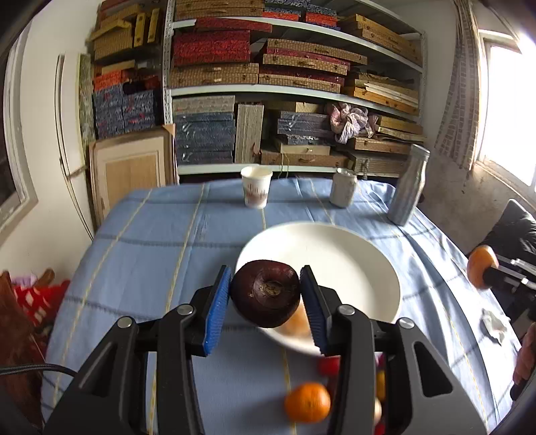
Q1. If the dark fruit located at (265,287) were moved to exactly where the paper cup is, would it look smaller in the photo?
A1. Yes

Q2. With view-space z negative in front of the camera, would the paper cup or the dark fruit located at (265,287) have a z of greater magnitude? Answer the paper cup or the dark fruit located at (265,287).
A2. The paper cup

